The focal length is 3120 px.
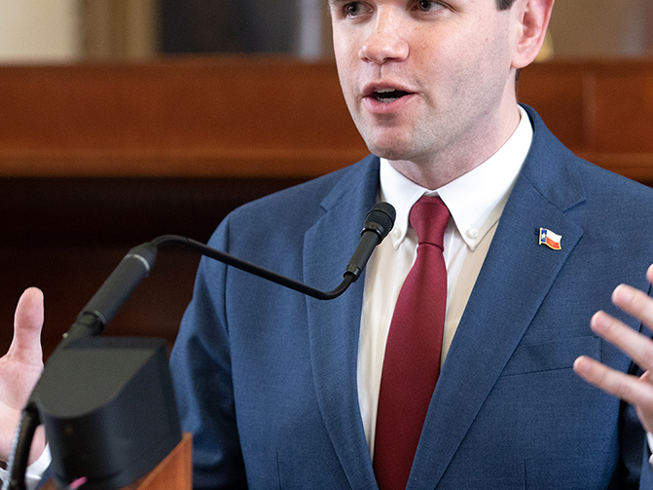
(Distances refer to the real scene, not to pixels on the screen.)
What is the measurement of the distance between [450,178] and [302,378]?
27 centimetres

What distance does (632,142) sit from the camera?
5.32 metres

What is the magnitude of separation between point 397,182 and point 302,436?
1.07 ft

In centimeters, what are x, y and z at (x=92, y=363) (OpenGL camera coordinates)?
(-18, -9, -242)

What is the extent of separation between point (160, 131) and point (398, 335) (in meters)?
2.44

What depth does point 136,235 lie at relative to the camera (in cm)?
592

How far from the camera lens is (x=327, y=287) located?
3.42 m

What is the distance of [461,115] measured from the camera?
3191 millimetres

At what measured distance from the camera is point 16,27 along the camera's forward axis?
1312 centimetres

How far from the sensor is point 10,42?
43.0 ft

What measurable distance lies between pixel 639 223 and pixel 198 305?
0.54 metres

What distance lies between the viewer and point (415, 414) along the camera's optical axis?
3249 millimetres

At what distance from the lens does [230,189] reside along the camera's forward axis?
5678mm

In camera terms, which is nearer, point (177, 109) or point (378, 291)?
point (378, 291)

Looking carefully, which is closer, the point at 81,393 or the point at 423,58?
the point at 81,393

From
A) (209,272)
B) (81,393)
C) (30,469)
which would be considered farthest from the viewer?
(209,272)

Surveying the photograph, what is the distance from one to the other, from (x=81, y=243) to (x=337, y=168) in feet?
2.41

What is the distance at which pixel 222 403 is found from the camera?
3.51 m

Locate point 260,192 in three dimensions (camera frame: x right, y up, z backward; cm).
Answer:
(-12, 9, -564)

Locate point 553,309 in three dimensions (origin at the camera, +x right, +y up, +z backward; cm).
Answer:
(24, -7, -325)

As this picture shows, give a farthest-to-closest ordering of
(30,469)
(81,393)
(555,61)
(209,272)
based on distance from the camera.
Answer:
(555,61)
(209,272)
(30,469)
(81,393)

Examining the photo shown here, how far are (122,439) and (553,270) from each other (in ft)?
3.32
